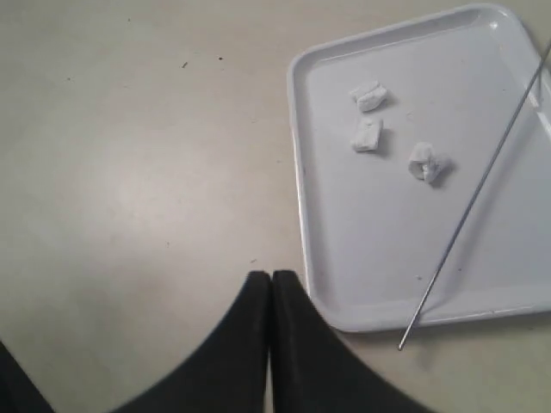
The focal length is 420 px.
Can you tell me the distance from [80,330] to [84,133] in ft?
0.675

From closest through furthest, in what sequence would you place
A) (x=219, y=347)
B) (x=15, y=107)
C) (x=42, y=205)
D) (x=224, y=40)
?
(x=219, y=347)
(x=42, y=205)
(x=224, y=40)
(x=15, y=107)

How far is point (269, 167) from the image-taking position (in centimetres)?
35.0

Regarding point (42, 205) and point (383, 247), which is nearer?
point (383, 247)

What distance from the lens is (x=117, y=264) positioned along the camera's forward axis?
0.344m

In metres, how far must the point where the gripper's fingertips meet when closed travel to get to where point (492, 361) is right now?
0.181

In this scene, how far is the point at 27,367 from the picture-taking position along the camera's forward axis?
0.320 m

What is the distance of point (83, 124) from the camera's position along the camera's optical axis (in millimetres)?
447

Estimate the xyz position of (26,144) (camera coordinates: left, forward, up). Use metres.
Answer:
(0.263, 0.456, 0.048)

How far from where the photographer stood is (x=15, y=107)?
499 mm

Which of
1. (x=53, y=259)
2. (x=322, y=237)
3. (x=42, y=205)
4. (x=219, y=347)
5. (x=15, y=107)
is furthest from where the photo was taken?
(x=15, y=107)

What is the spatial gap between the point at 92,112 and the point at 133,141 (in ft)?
0.254

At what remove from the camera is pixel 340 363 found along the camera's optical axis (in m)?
0.073

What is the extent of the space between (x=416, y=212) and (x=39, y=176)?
1.169 ft

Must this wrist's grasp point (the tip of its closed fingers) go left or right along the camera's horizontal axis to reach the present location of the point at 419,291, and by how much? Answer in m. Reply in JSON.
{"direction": "right", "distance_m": 0.092}

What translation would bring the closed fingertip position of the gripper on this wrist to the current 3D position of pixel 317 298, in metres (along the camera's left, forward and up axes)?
(-0.029, 0.155, -0.039)

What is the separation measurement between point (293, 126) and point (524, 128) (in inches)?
6.74

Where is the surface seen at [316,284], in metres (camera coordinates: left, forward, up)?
(-0.029, 0.284, -0.064)

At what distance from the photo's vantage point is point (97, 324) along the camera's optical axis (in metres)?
0.322

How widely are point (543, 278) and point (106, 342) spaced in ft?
0.960

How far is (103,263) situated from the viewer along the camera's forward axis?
0.349 metres

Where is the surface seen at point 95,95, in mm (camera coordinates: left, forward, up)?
(194, 467, 103)

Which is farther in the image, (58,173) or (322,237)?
(58,173)

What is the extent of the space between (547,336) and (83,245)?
34.0 cm

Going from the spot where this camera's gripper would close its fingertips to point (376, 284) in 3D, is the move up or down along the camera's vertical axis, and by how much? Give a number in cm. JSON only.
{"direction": "down", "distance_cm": 3.0}

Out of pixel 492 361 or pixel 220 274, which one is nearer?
pixel 492 361

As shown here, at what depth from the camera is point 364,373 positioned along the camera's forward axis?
0.071 m
